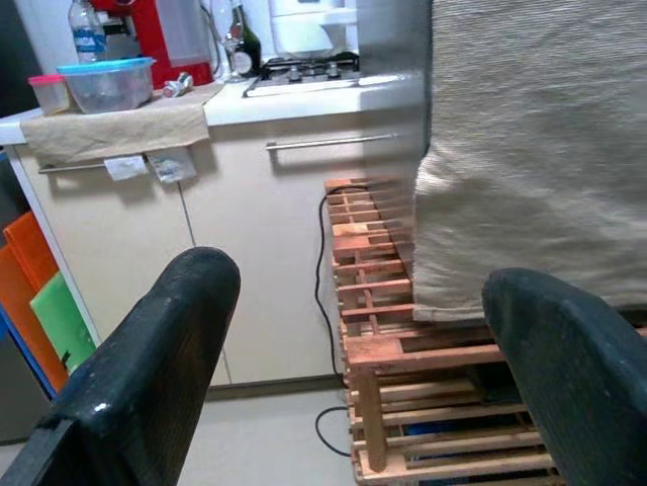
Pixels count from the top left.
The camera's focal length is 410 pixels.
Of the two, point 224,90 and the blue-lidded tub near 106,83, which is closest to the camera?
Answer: The blue-lidded tub near 106,83, it seems.
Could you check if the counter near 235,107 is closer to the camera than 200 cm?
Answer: Yep.
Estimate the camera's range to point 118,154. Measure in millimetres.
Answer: About 756 mm from the camera.
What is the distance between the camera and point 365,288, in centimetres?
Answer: Depth: 49.3 cm.
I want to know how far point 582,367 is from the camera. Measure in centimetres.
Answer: Point 582,367 sits about 6.8 cm away.
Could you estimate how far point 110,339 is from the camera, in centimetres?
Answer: I'd estimate 6.6 cm.
